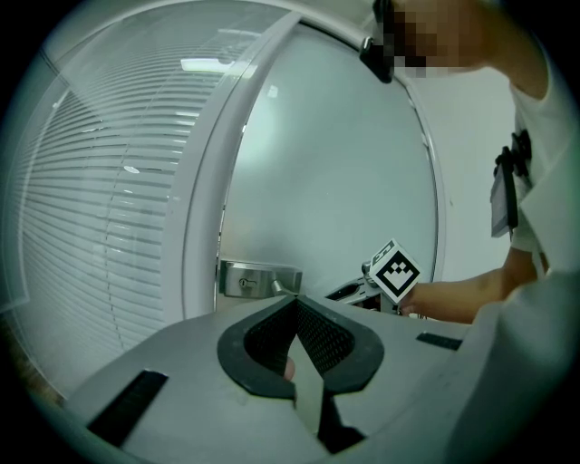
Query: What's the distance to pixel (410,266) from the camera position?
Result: 16.7 cm.
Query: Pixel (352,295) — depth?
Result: The camera is 21.3 cm from pixel (352,295).
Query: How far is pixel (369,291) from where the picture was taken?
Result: 19.6 cm.
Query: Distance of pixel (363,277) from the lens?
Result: 24.6 cm.
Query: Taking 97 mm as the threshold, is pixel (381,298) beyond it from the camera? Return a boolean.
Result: True
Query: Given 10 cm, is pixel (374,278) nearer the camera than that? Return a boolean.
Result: False
